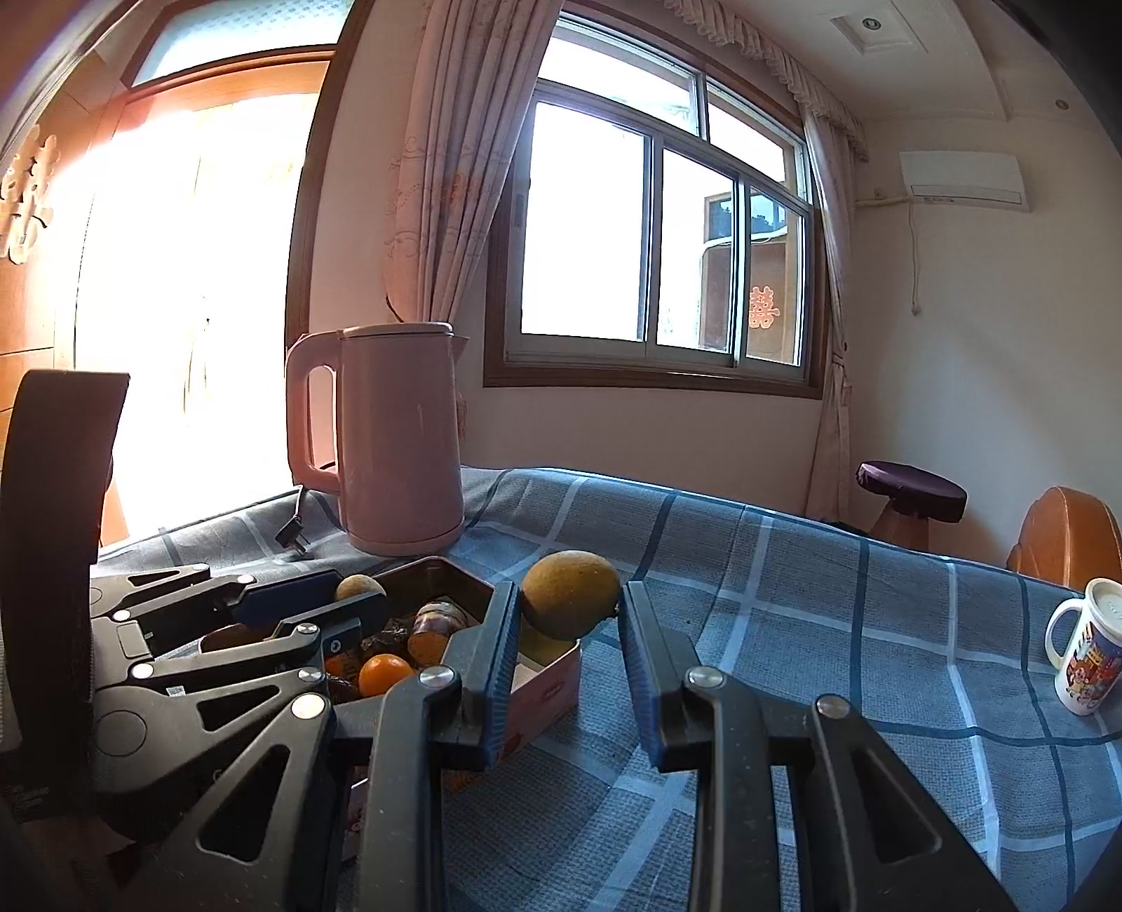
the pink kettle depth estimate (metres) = 0.397
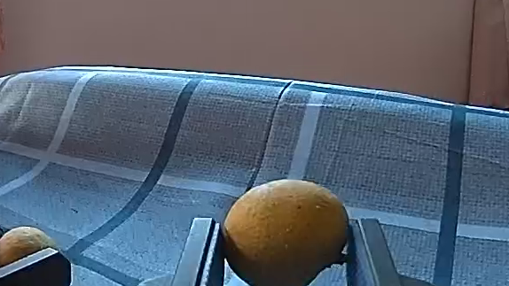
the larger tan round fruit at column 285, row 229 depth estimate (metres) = 0.112
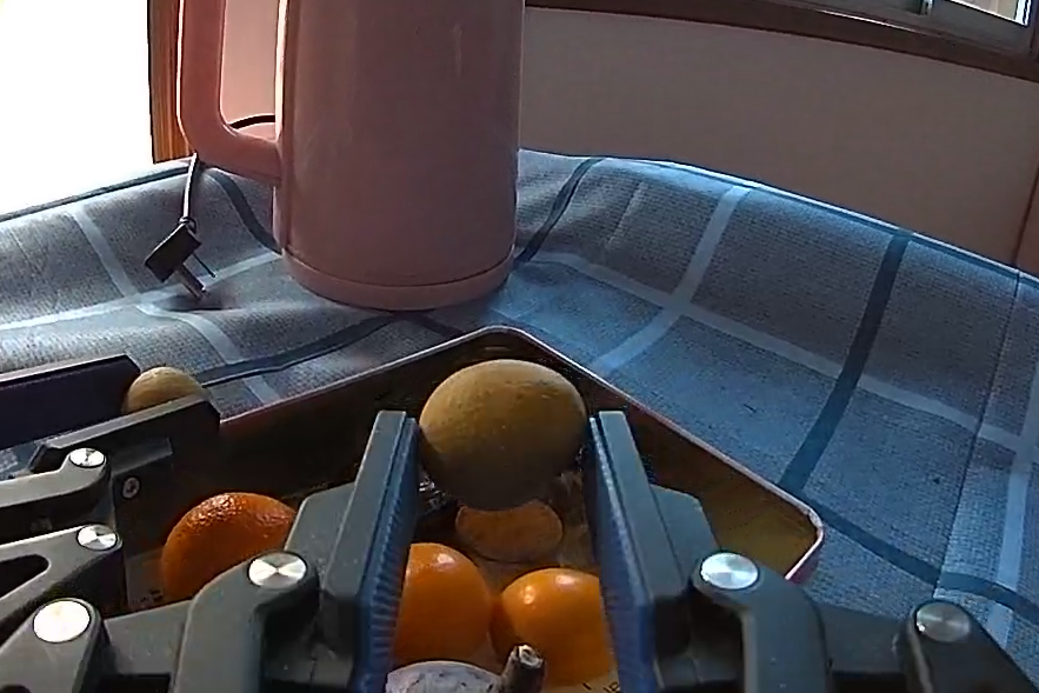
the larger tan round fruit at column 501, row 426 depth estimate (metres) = 0.110
